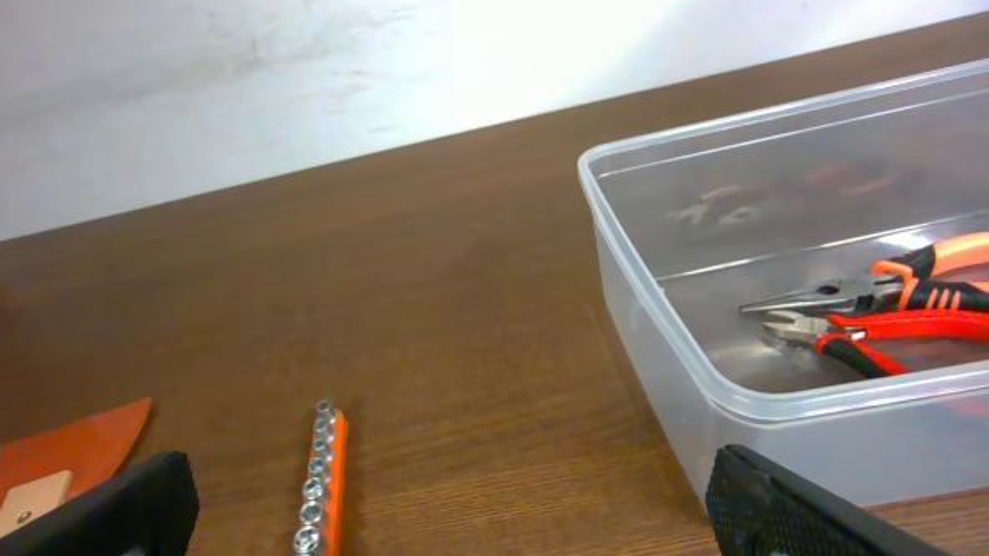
Q: Does a move to the right take the gripper toward the pliers at (834, 333)?
a: No b: Yes
A: b
Q: Is the container at (757, 202) to the right of the gripper?
a: No b: Yes
A: b
Q: On screen, must the pliers at (834, 333) move down or up to reach the container at (757, 202)?
a: up b: down
A: a
